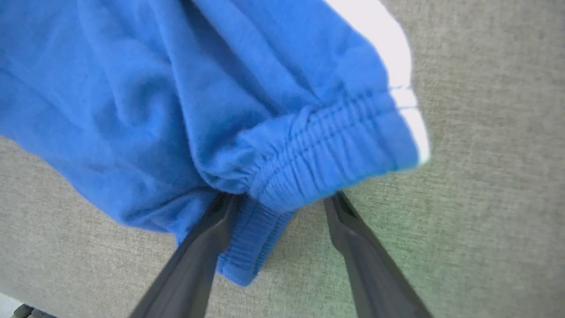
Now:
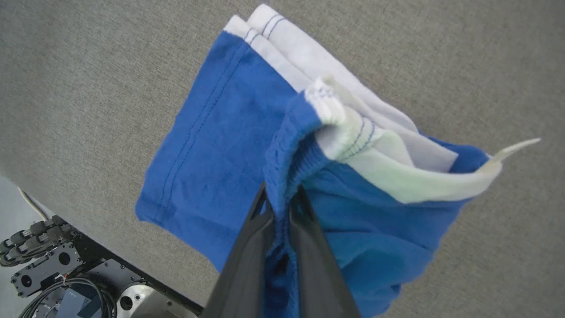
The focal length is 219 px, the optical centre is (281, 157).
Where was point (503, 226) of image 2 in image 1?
[488, 37]
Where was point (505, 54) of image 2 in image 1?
out of view
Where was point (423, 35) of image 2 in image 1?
out of view
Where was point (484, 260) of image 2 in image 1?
[486, 111]
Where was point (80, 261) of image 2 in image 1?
out of view
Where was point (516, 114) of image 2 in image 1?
out of view
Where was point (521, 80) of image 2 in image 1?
out of view
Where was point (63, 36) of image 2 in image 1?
out of view
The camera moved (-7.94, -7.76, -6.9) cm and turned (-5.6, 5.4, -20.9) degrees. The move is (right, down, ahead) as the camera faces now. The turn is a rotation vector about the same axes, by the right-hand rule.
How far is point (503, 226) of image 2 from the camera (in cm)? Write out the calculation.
Match in image 1: (488, 37)
Lens distortion: too large to triangulate
Estimated depth ≈ 15.8 cm
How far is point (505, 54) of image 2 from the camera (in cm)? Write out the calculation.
Match in image 1: out of view, so can't triangulate
Estimated depth ≈ 15.5 cm
